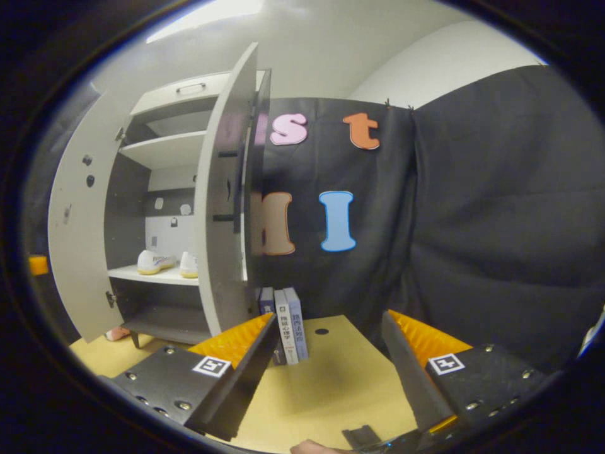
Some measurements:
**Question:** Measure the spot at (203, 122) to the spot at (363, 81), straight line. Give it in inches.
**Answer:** 78.2 in

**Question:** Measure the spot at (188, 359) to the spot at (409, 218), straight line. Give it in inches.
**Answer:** 42.8 in

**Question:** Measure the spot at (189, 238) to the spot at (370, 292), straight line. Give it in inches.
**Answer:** 35.2 in

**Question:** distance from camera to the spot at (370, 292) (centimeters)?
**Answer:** Somewhere near 95.2 cm.

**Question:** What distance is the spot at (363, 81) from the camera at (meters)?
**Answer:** That's 1.619 m.

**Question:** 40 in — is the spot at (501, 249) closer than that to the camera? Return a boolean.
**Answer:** true

